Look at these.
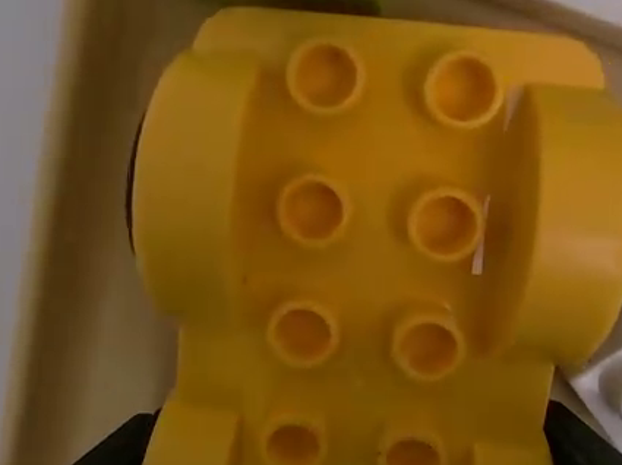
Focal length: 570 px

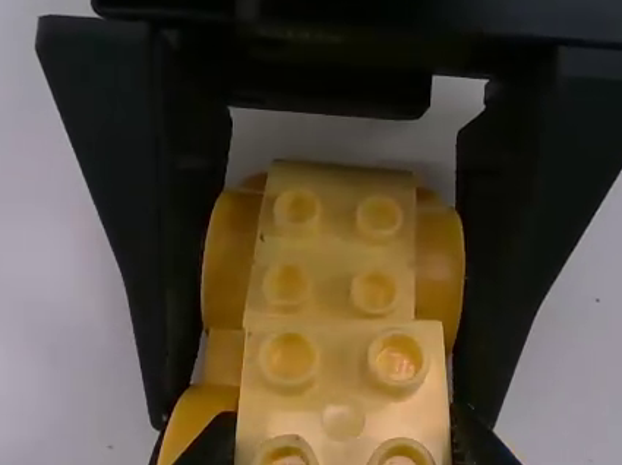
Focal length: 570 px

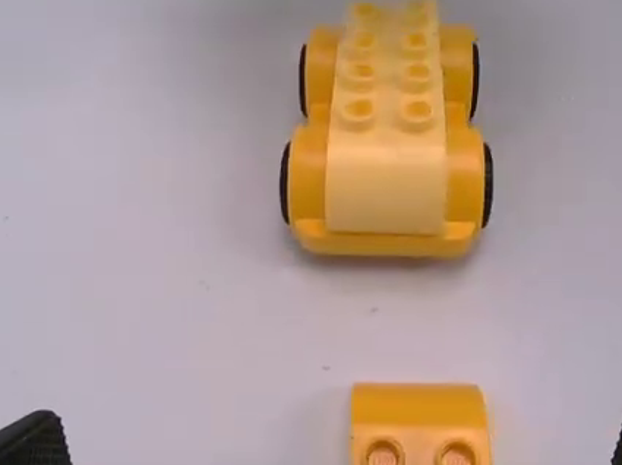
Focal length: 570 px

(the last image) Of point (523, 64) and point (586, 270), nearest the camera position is point (586, 270).
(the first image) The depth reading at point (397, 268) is 6.8 cm.
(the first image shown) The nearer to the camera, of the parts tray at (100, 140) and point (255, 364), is point (255, 364).
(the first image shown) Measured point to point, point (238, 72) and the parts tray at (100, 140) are 4.4 cm apart.
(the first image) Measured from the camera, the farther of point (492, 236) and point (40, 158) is point (40, 158).
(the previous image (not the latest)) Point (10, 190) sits 16.3 cm from the camera.
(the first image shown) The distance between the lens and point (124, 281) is 10.5 cm.
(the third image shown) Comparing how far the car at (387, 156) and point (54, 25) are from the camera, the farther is point (54, 25).
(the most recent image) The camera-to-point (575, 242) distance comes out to 17.3 cm.
